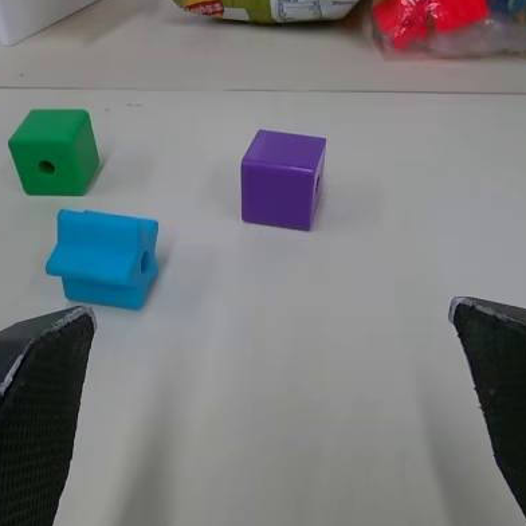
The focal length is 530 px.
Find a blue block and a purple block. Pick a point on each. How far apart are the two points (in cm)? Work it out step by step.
Blue block: pixel (105, 258), depth ≈ 17.5 cm
Purple block: pixel (283, 164), depth ≈ 19.8 cm
Difference in the image plane ≈ 7.2 cm
Depth difference = 19.8 − 17.5 = 2.3 cm
Total distance = √(difference in the image plane² + depth difference²) = √(7.2² + 2.3²) = 7.6 cm
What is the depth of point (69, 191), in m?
0.24
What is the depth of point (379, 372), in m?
0.15
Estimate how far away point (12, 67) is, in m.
0.37
